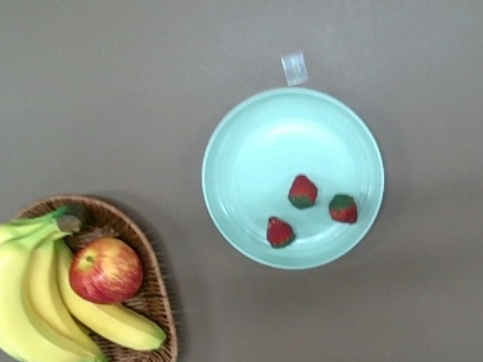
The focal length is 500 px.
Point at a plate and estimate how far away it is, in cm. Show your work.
Pixel: (284, 132)
Opposite edges: (202, 178), (383, 178)
Size in pixels = 383 - 202 = 181 px
Actual size ~ 19.7 cm
Depth = focal length * actual size / size in pixels = 500 * 19.7 / 181 = 54.4 cm
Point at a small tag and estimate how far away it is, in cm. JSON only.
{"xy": [294, 68], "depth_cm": 53.8}
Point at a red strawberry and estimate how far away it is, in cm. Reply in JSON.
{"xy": [303, 190], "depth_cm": 53.8}
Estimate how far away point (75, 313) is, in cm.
56.1
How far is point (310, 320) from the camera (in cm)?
59.4
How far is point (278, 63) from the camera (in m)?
0.539
